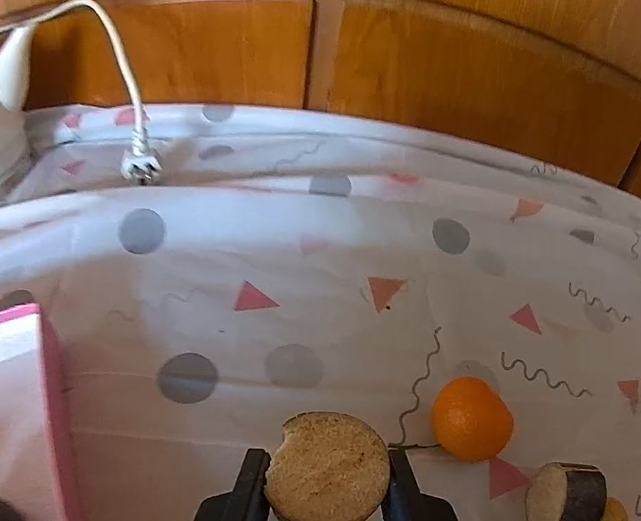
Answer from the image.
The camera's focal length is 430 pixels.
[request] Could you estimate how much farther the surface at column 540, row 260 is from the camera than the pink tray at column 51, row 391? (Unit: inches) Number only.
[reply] 6.4
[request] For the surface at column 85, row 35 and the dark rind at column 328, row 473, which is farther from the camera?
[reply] surface at column 85, row 35
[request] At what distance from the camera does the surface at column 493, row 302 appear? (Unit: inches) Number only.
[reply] 10.9
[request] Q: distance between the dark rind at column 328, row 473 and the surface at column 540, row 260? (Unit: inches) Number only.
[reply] 11.5
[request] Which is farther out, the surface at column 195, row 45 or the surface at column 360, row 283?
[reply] surface at column 195, row 45
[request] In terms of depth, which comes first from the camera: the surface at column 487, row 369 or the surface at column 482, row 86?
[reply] surface at column 487, row 369
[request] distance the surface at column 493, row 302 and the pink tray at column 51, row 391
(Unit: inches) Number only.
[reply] 10.5
